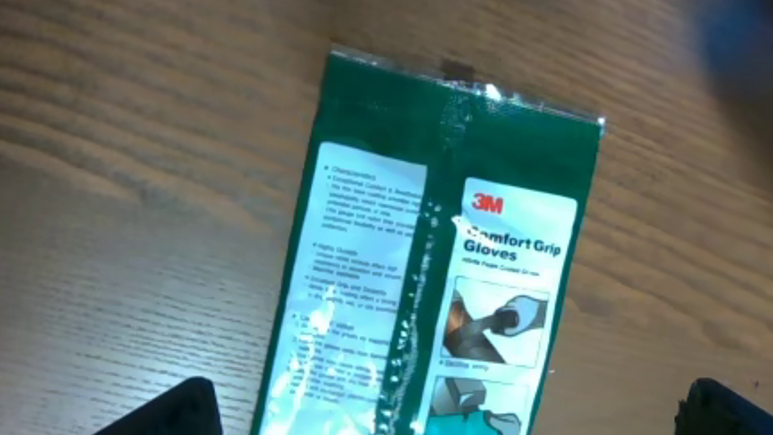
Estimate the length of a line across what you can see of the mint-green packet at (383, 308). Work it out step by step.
True size ≈ 13.3 cm
Edge pixels: (284, 286), (549, 346)
Size in pixels = √((549 - 284)² + (346 - 286)²) = 272 px
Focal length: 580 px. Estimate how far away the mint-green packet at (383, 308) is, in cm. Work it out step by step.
Distance from the camera = focal length × true size / size in pixels = 580 × 13.3 / 272 = 28.4 cm
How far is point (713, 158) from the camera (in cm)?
32.5
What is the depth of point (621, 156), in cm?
31.1
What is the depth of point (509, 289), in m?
0.285
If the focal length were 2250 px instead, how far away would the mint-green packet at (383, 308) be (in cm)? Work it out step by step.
Distance from the camera = focal length × true size / size in pixels = 2250 × 13.3 / 272 = 110.0 cm
